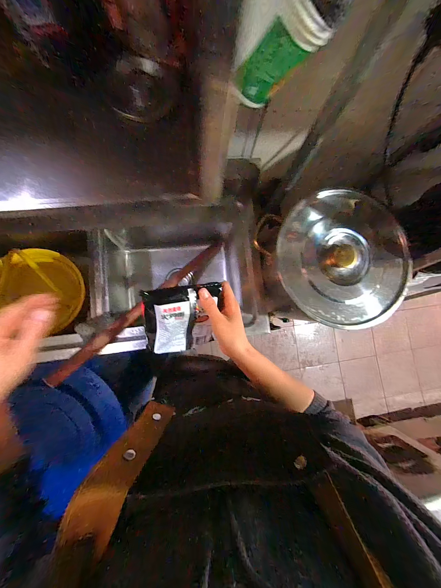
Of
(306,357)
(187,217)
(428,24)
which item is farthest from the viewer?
(306,357)

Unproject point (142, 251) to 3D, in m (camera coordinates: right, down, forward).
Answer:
(-0.310, -0.168, 0.829)

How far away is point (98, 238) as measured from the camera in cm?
76.9

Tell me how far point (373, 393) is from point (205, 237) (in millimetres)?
1991

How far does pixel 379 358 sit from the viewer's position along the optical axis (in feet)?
5.688

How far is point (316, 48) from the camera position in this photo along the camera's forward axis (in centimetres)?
27.5

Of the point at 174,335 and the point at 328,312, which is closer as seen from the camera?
the point at 174,335

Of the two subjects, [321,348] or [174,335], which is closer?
[174,335]

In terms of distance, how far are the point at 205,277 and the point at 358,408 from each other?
6.540 feet

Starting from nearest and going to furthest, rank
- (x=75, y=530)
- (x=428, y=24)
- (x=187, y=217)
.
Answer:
1. (x=75, y=530)
2. (x=428, y=24)
3. (x=187, y=217)

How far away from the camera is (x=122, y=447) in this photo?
206 millimetres

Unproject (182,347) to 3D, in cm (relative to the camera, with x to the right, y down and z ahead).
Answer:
(-7.4, 10.3, 40.2)

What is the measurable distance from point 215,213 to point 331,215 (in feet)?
1.349

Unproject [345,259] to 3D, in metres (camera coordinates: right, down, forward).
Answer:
(0.328, -0.091, 0.549)

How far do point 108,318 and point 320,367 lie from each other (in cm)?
156.2

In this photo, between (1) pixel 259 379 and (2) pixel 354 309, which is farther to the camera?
(2) pixel 354 309

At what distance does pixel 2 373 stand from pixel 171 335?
0.734ft

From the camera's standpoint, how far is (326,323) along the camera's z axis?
526 millimetres

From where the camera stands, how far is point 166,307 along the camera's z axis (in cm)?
32.6

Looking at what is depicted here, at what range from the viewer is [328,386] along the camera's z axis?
1.592 meters

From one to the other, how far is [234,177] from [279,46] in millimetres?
399

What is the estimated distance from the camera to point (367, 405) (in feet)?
5.955

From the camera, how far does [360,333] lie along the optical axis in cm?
174.9
